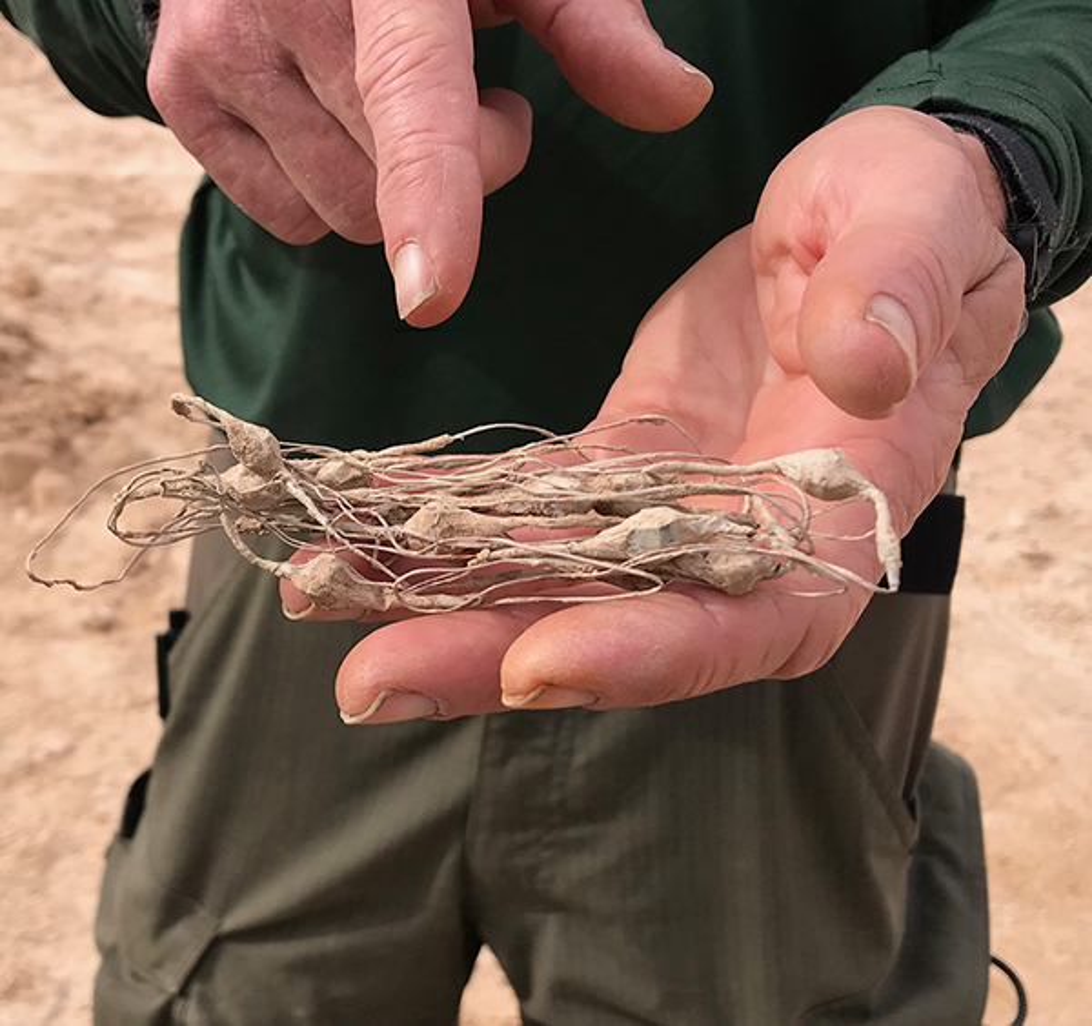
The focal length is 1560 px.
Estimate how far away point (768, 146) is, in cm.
67.7
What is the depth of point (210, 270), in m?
0.74
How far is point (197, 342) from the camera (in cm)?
75.2
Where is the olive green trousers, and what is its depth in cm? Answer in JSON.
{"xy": [546, 844], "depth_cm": 71.0}
